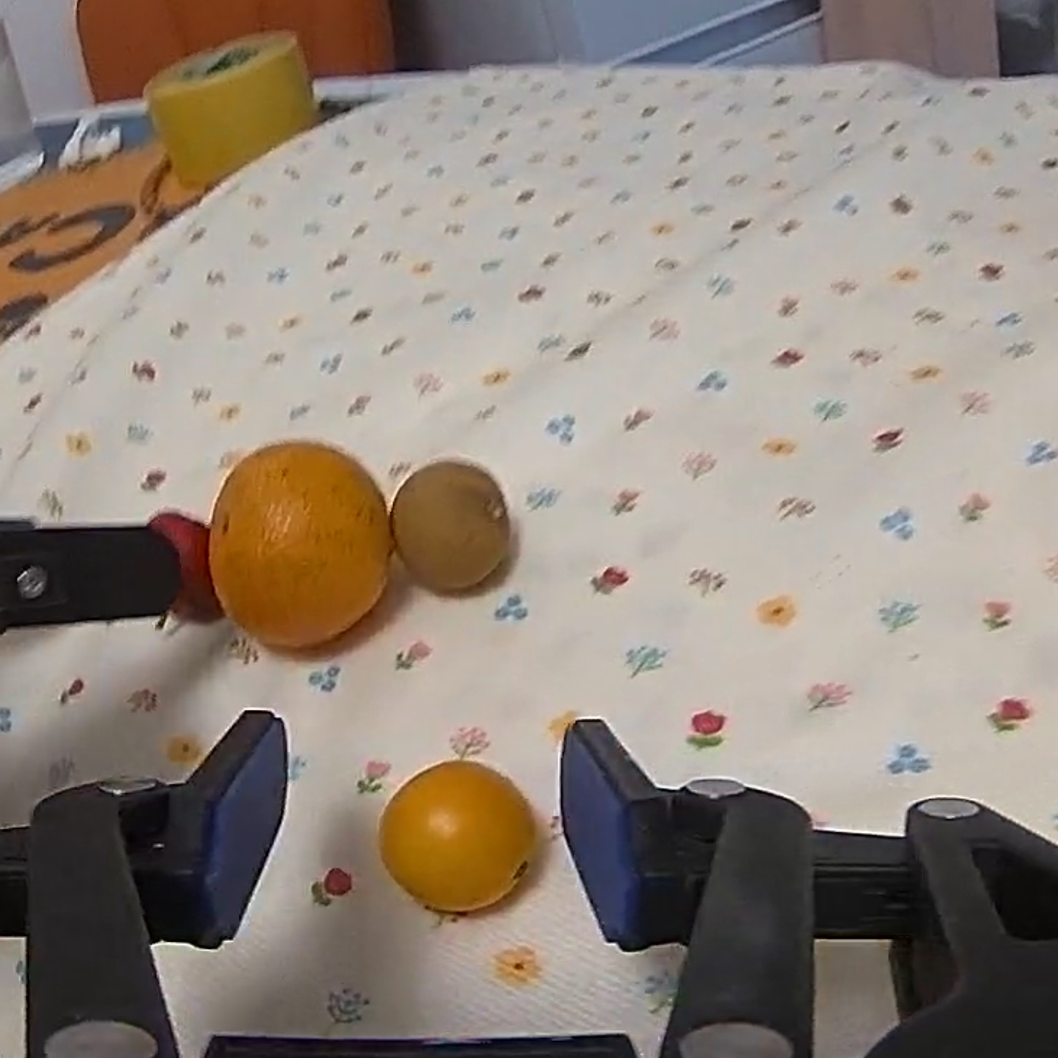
Query: In physical terms, which is narrower: the brown kiwi-like fruit near (450, 521) or the small orange fruit near (297, 552)?
Result: The brown kiwi-like fruit.
Query: Move the small orange fruit near (297, 552), not the camera: which way, horizontally, gets it centred in the image?
Result: Right.
Query: With respect to the small orange fruit near (297, 552), what is the relative position of the brown kiwi-like fruit near (450, 521) along the camera's left/right, up/down and forward/back axes?
Result: 0.030 m right, 0.006 m up, 0.014 m forward.
